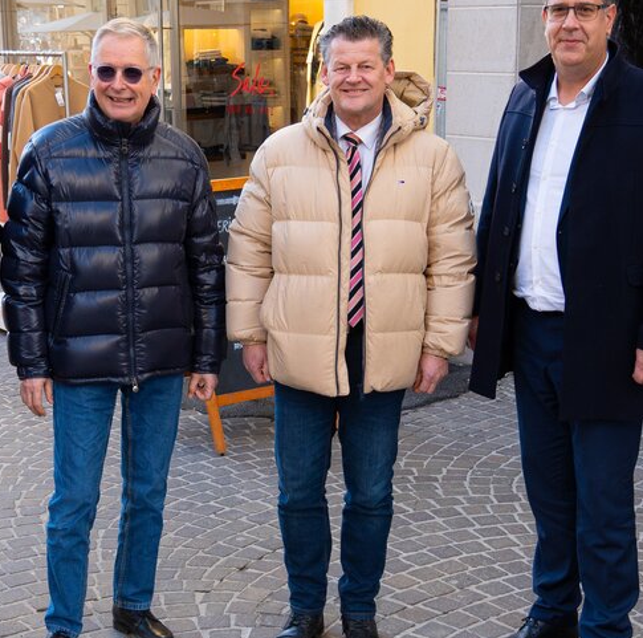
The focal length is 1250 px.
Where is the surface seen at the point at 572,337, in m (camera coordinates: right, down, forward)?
(0.74, 0.06, 3.78)

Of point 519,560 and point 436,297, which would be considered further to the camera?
point 519,560

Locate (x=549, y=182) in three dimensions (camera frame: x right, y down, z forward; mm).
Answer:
(680, -407, 3841)

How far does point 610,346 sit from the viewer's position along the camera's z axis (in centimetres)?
376

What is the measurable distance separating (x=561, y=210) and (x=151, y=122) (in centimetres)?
126

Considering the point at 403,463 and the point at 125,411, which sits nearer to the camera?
the point at 125,411

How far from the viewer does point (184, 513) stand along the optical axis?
213 inches

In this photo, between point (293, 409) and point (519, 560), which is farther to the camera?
point (519, 560)

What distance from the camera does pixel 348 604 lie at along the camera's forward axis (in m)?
4.14

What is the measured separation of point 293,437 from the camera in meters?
4.03

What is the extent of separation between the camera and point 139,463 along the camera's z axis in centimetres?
412

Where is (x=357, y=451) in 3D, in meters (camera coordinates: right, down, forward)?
(0.11, 0.43, 4.02)

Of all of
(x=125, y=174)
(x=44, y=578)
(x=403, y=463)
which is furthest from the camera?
(x=403, y=463)

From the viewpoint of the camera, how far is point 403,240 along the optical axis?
3.85 m

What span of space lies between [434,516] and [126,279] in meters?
2.09

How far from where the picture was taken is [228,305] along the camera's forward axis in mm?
4072

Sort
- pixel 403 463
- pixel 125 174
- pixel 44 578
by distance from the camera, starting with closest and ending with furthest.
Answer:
1. pixel 125 174
2. pixel 44 578
3. pixel 403 463

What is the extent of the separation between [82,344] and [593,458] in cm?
160

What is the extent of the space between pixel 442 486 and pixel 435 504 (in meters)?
0.23

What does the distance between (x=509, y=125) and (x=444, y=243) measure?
0.42 meters

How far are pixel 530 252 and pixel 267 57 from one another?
605 cm

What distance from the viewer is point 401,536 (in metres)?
5.16

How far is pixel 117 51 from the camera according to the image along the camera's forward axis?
3.77m
